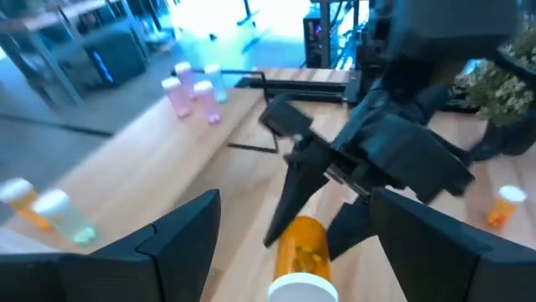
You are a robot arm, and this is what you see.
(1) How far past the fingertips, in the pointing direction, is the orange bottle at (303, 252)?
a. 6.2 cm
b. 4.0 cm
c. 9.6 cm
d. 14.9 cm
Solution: a
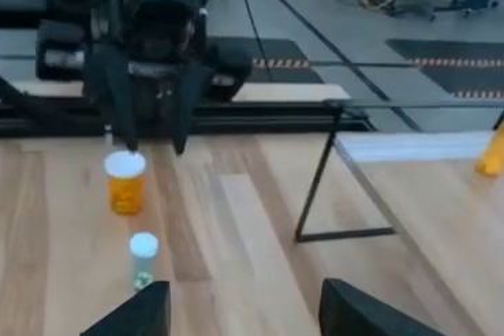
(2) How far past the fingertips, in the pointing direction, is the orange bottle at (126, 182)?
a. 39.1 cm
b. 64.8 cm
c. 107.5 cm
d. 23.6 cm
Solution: a
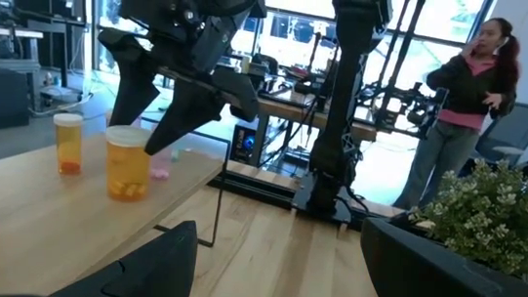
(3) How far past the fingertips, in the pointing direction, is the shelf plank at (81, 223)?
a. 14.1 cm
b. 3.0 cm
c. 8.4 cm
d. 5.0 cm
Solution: a
